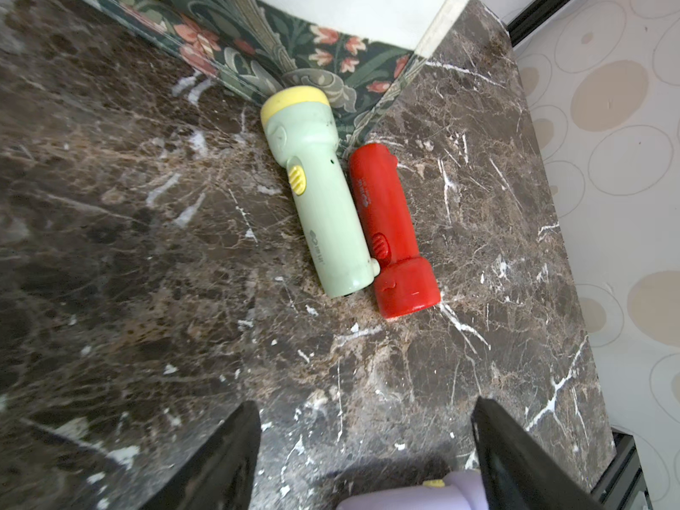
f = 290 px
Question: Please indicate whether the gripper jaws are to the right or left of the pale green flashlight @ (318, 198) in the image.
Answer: right

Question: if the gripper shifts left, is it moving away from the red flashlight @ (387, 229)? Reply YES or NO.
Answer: YES

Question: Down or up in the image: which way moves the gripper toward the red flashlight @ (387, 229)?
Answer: up

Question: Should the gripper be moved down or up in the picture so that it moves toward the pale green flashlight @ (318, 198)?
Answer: up

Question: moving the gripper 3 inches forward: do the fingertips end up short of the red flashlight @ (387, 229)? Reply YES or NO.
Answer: YES

